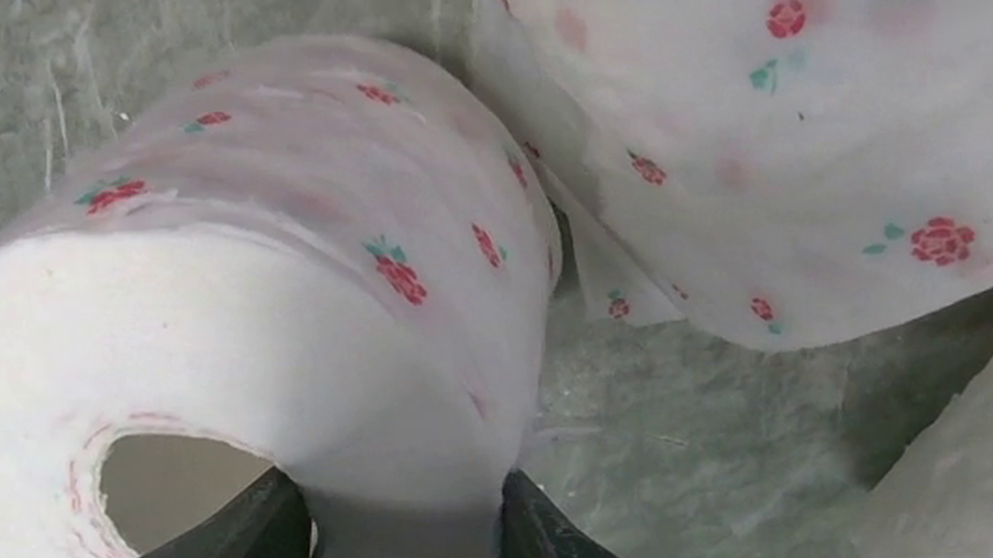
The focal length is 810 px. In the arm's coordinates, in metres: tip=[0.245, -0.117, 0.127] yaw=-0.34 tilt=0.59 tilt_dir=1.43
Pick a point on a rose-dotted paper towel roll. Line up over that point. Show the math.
Rose-dotted paper towel roll: at (265, 288)
Going straight down, the gripper lands at: (403, 480)
Offset right in the picture ≈ -0.014 m
Offset up in the picture ≈ 0.041 m
Picture right, in the arm's axes = (cos(yaw), sin(yaw)) = (cos(-0.34), sin(-0.34)) = (0.943, -0.333)
Picture up, in the arm's axes = (-sin(yaw), cos(yaw)) = (0.333, 0.943)
Move = offset right * picture right + offset up * picture up = -0.014 * (0.943, -0.333) + 0.041 * (0.333, 0.943) = (0.000, 0.043) m
Goal = tip + move = (0.245, -0.117) + (0.000, 0.043) = (0.245, -0.074) m
Distance to move = sqrt(0.000^2 + 0.043^2) = 0.043 m
Already lined up (within 0.02 m)? 0.043 >= 0.02, so no
